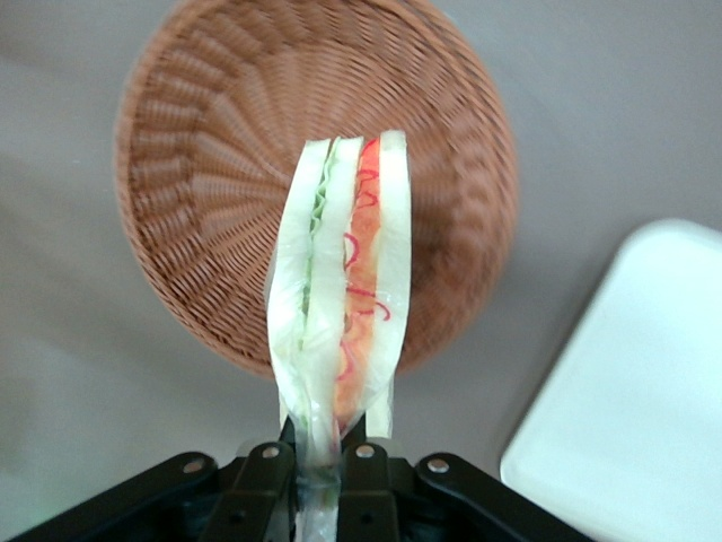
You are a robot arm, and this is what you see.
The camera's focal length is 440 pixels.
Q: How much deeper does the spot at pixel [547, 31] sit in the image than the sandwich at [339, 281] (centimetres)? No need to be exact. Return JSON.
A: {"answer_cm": 16}
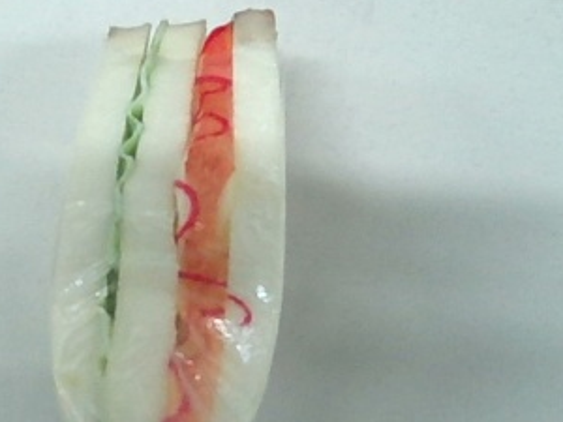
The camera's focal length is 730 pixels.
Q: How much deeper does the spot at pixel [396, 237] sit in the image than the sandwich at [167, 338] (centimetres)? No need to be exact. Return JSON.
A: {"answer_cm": 14}
